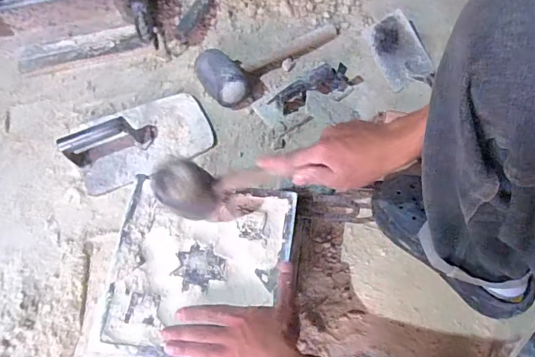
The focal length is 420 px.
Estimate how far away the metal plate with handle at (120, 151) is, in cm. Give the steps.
Edges: (76, 167), (205, 113)
True size ≈ 23.7 cm
Size in pixels = sqrt((205 - 76)^2 + (167 - 113)^2) = 140 px
Depth = focal length * true size / size in pixels = 420 * 23.7 / 140 = 71.1 cm
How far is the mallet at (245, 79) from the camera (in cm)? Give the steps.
Edges: (194, 65), (337, 35)
True size ≈ 27.2 cm
Size in pixels = sqrt((337 - 194)^2 + (65 - 35)^2) = 146 px
Depth = focal length * true size / size in pixels = 420 * 27.2 / 146 = 78.2 cm
